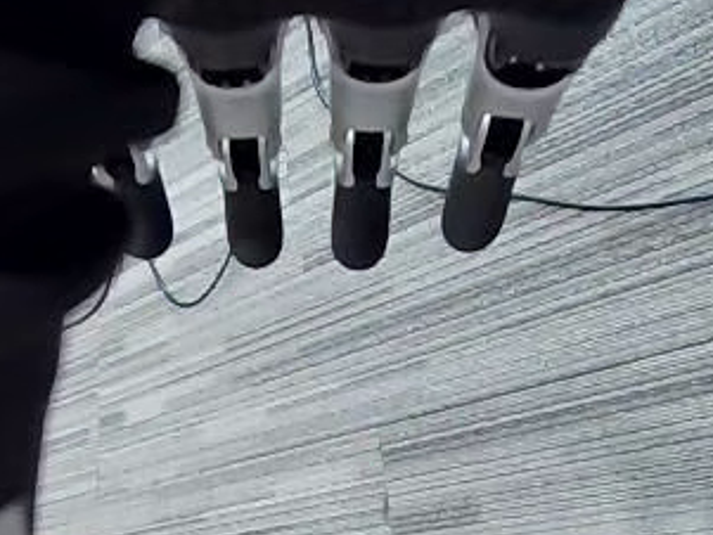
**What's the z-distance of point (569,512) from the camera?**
Close to 58.3 centimeters.

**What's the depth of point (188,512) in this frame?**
About 81.8 centimeters.

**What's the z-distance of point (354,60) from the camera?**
Depth: 14.0 centimeters.

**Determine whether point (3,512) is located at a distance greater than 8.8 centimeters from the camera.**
no

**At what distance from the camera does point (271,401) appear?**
Roughly 79.5 centimeters from the viewpoint.

